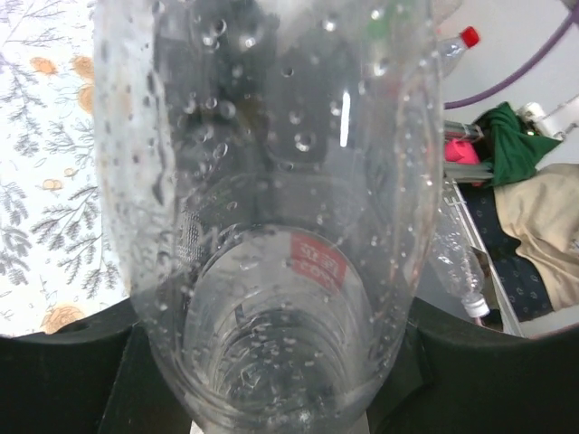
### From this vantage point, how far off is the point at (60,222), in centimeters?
29.6 centimeters.

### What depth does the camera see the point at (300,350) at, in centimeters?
7.6 centimeters.

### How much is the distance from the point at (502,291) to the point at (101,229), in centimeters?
65.9 centimeters.

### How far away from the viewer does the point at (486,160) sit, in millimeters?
834 millimeters.

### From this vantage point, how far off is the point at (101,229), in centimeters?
31.2 centimeters.

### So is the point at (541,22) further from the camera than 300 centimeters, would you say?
Nope.

